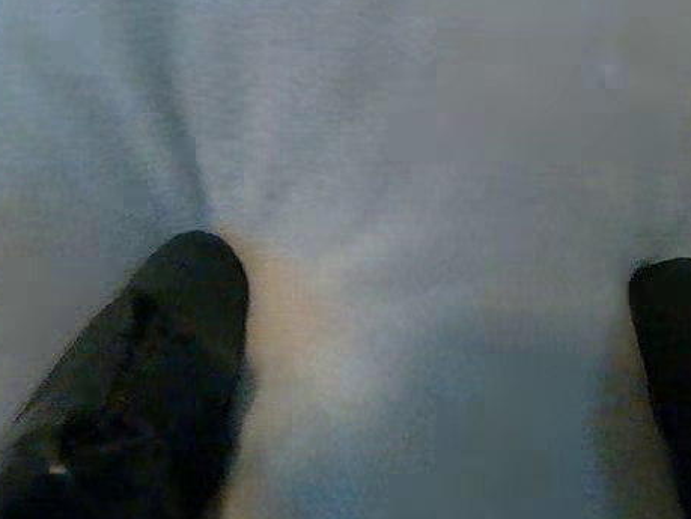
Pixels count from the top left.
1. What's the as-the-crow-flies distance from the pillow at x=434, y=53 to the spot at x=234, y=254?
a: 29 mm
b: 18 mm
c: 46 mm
c
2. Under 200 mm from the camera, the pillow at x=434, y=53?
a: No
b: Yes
b
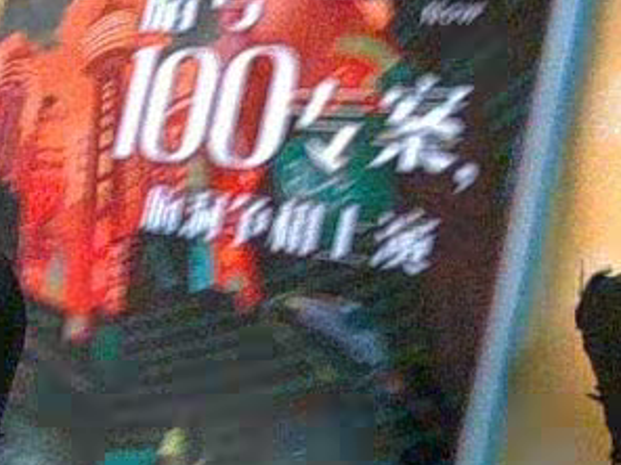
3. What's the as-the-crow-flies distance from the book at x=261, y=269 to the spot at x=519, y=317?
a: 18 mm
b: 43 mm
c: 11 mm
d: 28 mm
b
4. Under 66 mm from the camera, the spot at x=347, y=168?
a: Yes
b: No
b
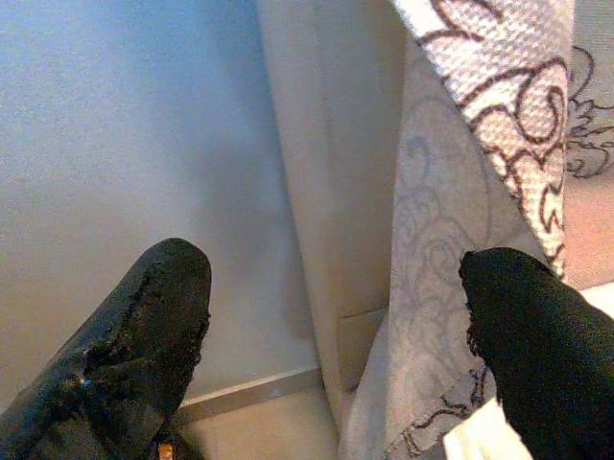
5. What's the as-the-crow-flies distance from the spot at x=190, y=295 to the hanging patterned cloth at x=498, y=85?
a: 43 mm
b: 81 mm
b
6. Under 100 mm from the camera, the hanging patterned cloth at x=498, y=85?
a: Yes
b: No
a
